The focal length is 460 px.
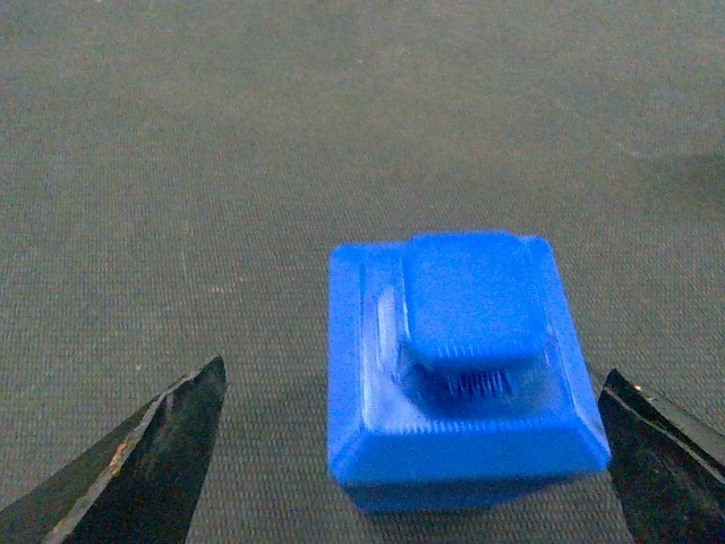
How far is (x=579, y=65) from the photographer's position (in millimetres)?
256

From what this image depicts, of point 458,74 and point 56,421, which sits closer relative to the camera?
point 56,421

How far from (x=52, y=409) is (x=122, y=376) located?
0.074 feet

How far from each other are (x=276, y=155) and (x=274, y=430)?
5.12 inches

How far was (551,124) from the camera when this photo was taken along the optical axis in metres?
0.23

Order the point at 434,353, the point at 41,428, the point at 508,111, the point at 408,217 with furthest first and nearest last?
1. the point at 508,111
2. the point at 408,217
3. the point at 41,428
4. the point at 434,353

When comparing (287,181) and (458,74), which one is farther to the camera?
(458,74)

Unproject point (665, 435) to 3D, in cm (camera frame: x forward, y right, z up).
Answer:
(7.9, 5.1, -2.7)

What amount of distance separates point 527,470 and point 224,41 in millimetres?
292

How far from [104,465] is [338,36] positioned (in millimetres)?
275

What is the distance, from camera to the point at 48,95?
24.4 cm

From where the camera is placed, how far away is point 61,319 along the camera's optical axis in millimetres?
167

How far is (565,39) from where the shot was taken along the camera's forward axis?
0.27 meters

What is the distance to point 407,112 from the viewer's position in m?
0.23

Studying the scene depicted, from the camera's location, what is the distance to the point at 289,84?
0.819ft

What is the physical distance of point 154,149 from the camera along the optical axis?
22.0 centimetres

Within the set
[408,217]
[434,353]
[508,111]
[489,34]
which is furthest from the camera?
[489,34]

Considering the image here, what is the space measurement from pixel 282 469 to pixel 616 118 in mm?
224

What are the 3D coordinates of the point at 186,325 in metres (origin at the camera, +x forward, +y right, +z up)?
(0.165, -0.067, -0.016)

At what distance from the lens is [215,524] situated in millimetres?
129

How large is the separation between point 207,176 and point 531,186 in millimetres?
146

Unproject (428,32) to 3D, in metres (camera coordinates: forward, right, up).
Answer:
(0.280, 0.035, 0.154)

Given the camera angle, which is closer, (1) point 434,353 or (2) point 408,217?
(1) point 434,353
